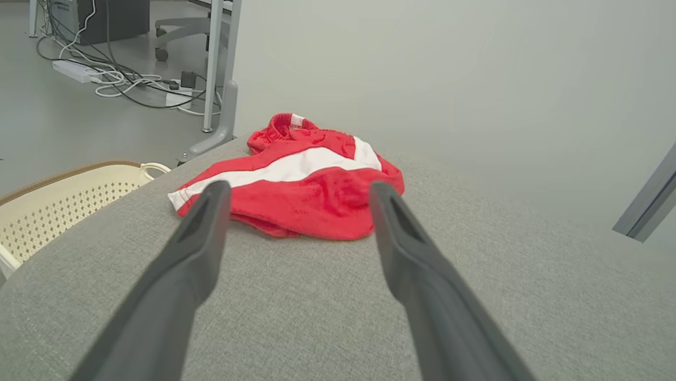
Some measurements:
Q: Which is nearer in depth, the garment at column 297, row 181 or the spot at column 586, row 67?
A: The garment at column 297, row 181.
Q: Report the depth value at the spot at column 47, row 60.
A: ~151.0 centimetres.
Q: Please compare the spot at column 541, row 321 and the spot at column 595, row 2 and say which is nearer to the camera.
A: The spot at column 541, row 321.
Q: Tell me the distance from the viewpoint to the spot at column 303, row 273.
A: ~30.0 centimetres.
